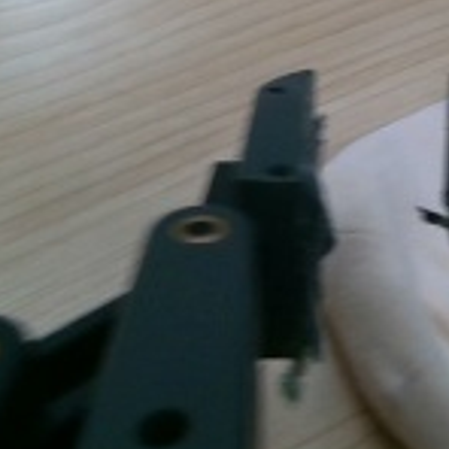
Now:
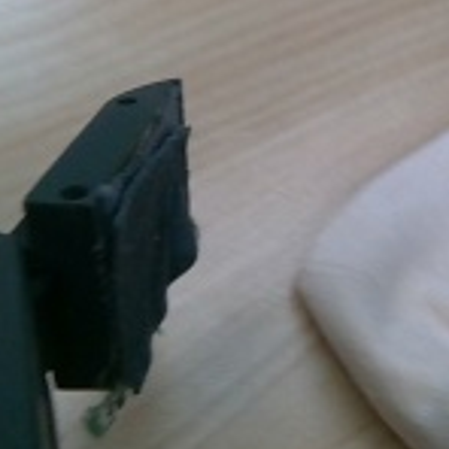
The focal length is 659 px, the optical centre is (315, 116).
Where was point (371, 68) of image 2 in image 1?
[385, 57]
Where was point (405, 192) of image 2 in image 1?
[409, 182]
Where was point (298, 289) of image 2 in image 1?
hidden
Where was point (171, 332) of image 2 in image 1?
hidden
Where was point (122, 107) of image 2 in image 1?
on the gripper
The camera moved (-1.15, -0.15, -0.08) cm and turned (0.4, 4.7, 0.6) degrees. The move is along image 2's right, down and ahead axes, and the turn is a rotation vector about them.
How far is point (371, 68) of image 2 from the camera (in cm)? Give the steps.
Match in image 1: (385, 57)
Lens distortion: small
Corrected for the turn = (385, 57) rotated by (-0.4, -4.7, -0.6) degrees = (330, 61)
Shift in x = 330 - 371 = -41 px
Pixels from centre = 330 - 315 = 15 px
Depth = (focal length * move right - pixels from centre * move ahead) / shift = (659 * (-1.15) - 15 * (-0.08)) / (-41) = (-757.85 - (-1.2)) / (-41) = -756.65 / (-41) = 18.5 cm
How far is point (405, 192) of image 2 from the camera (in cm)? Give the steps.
Match in image 1: (409, 182)
Lens distortion: small
Corrected for the turn = (409, 182) rotated by (-0.4, -4.7, -0.6) degrees = (355, 185)
Shift in x = 355 - 405 = -50 px
Pixels from centre = 355 - 315 = 40 px
Depth = (focal length * move right - pixels from centre * move ahead) / shift = (659 * (-1.15) - 40 * (-0.08)) / (-50) = (-757.85 - (-3.2)) / (-50) = -754.65 / (-50) = 15.1 cm
